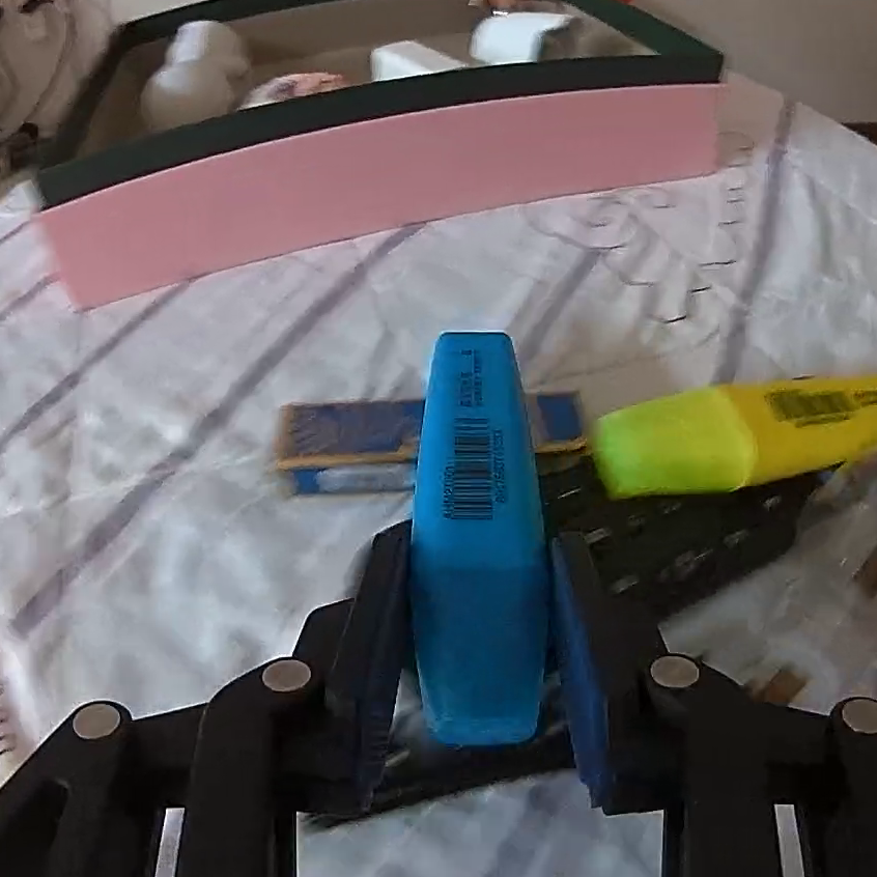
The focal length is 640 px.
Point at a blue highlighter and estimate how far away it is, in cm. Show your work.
Location: (476, 496)
Opposite edges: (410, 542), (546, 536)
Apparent size = sqrt((546 - 410)**2 + (542 - 536)**2) = 136 px
True size ~ 2.5 cm
Depth = focal length * true size / apparent size = 640 * 2.5 / 136 = 11.8 cm
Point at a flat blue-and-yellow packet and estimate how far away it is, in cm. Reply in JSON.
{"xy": [343, 439], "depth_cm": 15.3}
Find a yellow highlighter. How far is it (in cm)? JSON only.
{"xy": [747, 432], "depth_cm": 13.2}
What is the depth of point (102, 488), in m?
0.155
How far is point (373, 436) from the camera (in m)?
0.154
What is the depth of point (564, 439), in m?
0.153
